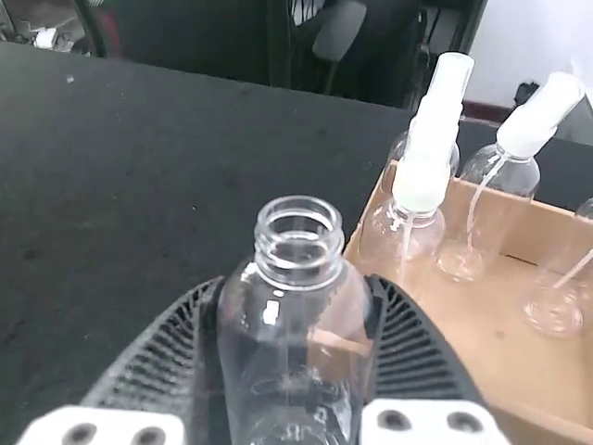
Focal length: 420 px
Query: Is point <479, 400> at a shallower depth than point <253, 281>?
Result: Yes.
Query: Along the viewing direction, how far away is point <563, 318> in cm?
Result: I'd estimate 25.7 cm.
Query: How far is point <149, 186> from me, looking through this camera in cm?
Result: It's roughly 31.8 cm from the lens.
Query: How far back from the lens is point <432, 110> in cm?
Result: Point <432, 110> sits about 16.4 cm away.
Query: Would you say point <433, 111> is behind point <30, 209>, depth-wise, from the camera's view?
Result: No.
